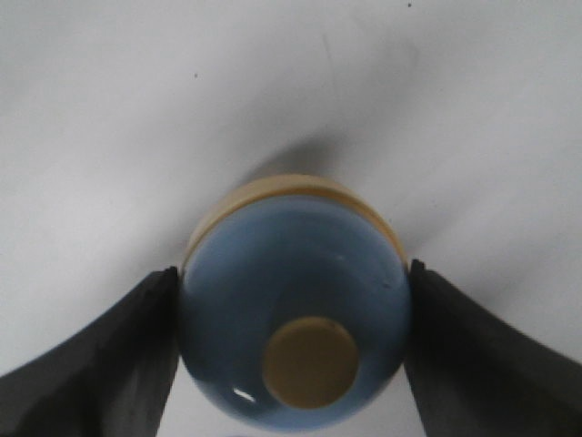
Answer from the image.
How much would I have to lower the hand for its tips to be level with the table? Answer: Around 3.6 centimetres.
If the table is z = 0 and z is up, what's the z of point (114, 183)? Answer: Around 0.0 centimetres.
